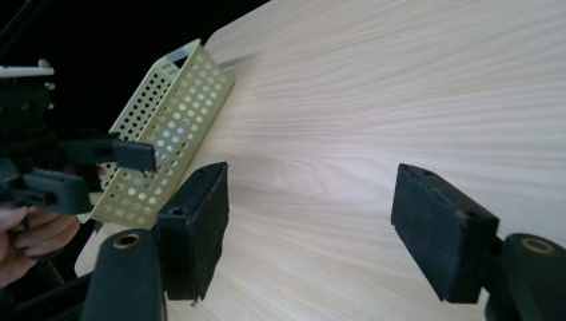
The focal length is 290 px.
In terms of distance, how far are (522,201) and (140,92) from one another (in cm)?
59.0

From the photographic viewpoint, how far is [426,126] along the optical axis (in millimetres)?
203

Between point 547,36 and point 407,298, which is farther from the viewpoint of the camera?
point 547,36

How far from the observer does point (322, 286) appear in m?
0.196

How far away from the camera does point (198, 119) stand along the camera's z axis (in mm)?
437

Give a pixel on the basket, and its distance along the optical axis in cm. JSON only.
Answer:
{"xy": [167, 127], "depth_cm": 40.6}

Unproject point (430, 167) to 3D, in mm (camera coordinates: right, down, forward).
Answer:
(95, 5, 186)

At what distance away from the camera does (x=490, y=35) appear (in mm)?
205

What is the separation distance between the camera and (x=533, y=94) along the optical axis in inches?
6.60

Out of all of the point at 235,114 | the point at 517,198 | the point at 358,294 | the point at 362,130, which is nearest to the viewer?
the point at 517,198

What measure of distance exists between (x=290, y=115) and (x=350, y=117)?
8.3cm

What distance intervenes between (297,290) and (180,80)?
1.080 ft

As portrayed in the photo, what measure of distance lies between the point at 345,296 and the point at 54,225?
249 mm

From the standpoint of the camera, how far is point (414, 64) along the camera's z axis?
0.239 m

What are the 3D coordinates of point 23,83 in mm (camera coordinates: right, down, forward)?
(-210, -62, 233)

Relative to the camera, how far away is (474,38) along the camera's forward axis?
21.3cm

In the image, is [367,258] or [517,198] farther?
[367,258]

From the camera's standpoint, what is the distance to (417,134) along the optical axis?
0.673 ft
